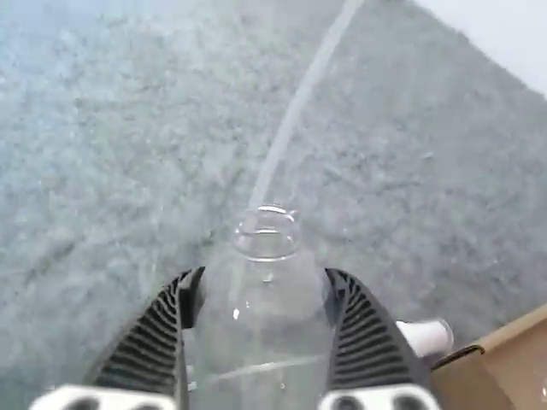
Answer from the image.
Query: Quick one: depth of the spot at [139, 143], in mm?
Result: 302
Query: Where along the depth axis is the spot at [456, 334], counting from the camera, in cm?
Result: 25.9
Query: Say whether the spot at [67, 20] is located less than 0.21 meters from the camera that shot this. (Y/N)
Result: N
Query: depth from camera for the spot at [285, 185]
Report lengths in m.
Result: 0.305
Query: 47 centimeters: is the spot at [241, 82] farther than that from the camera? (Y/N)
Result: N
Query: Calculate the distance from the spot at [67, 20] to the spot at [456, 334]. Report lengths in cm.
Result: 43.7
